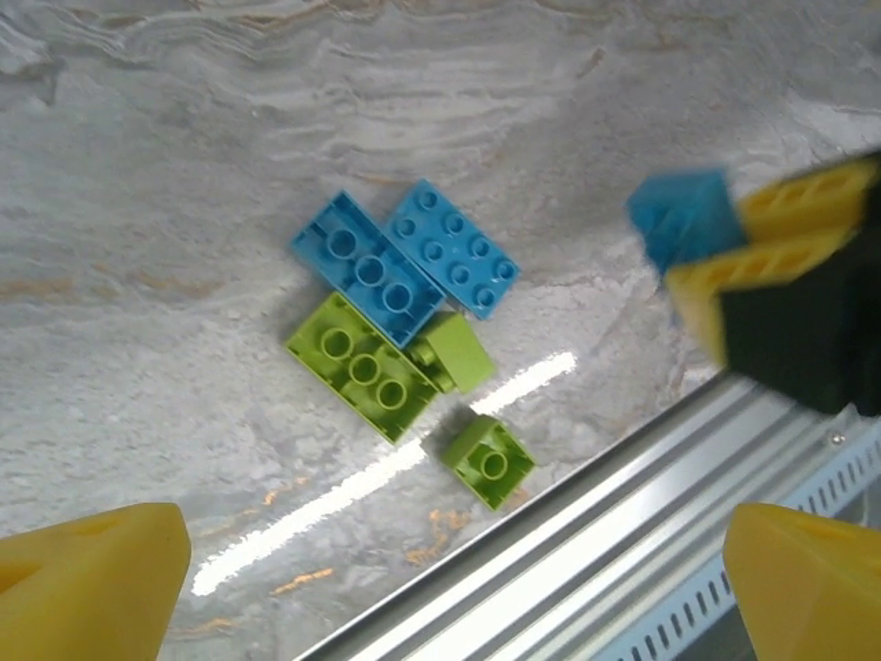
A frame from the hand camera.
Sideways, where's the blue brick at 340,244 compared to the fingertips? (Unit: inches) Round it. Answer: 2 inches left
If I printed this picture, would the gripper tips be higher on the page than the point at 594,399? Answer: no
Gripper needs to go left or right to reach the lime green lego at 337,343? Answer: left
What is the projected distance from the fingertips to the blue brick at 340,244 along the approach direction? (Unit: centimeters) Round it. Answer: 15 centimeters
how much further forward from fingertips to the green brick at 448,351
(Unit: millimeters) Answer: 136 millimeters
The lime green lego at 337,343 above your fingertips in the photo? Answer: yes
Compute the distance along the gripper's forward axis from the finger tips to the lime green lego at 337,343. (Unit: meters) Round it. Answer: 0.13 meters
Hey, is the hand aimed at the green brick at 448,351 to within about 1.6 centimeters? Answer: no
